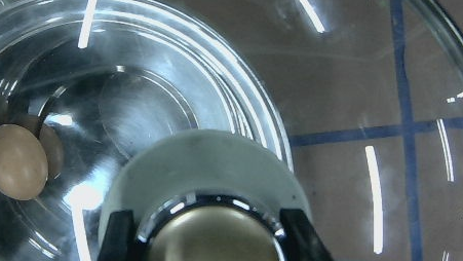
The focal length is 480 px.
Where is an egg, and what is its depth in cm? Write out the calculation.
Pixel: (14, 155)
Edges: (16, 125), (16, 198)
Apparent size = 198 - 125 = 73 px
Physical size: about 4.7 cm
Depth = focal length * physical size / apparent size = 480 * 4.7 / 73 = 30.9 cm
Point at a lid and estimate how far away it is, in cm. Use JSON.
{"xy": [158, 17], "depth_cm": 26.1}
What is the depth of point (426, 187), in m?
0.410
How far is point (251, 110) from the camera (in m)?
0.289
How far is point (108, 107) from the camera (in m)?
0.319
